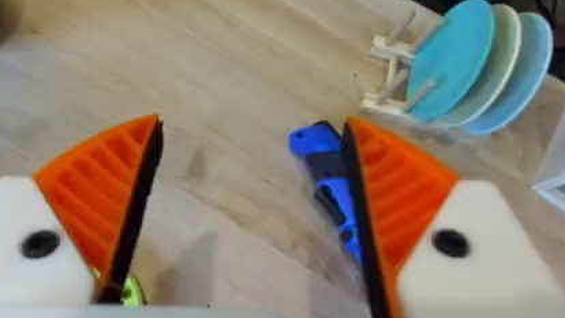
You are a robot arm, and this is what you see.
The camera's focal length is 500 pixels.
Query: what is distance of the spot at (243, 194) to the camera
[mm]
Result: The spot at (243, 194) sits about 447 millimetres away.
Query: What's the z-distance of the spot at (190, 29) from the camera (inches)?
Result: The depth is 19.4 inches.
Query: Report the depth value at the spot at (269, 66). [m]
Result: Somewhere near 0.495 metres.
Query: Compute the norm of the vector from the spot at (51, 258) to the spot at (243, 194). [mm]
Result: My estimate is 333 millimetres.
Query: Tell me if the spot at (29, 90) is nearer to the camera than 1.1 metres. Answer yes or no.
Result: yes
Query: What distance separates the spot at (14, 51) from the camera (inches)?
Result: Its depth is about 17.8 inches.
